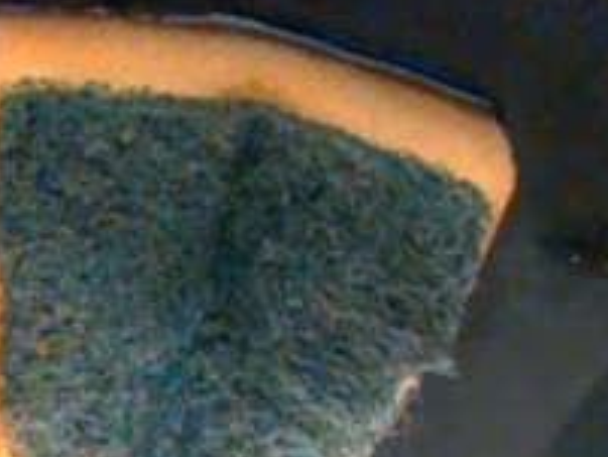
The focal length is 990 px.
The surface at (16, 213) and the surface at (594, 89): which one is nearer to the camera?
The surface at (16, 213)
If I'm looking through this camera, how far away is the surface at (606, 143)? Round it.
5 inches
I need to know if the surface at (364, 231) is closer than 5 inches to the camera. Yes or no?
Yes
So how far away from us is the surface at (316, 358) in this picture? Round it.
4 inches
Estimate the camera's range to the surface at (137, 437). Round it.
4 inches
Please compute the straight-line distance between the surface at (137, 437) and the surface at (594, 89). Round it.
3 inches
